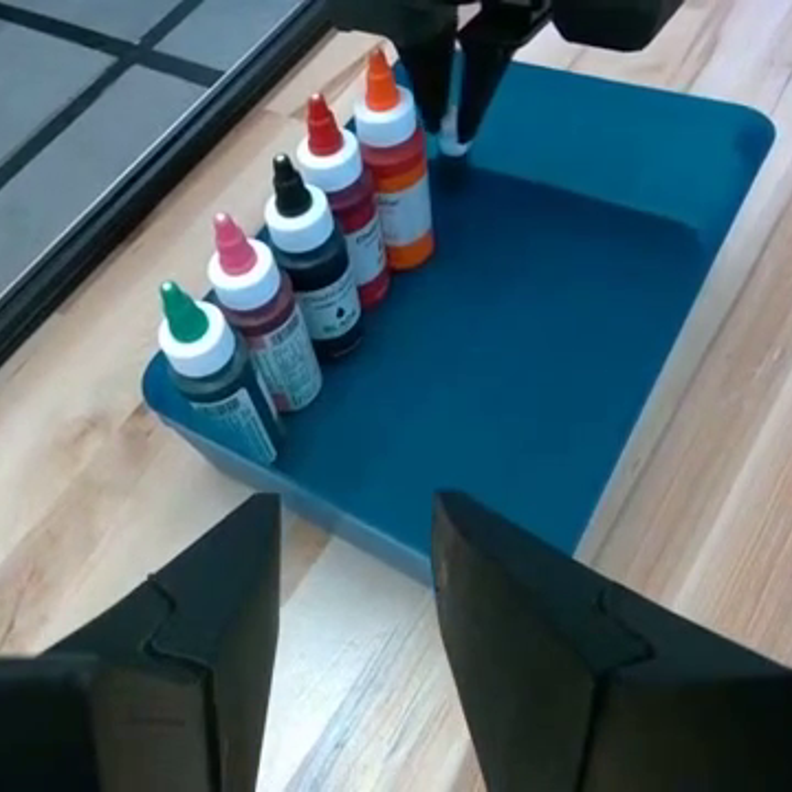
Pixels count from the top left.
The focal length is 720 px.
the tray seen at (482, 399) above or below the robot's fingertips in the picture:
above
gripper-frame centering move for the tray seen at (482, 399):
right by 8.0 centimeters and down by 6.1 centimeters
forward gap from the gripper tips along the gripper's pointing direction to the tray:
22.8 centimeters
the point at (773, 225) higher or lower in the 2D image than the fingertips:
higher
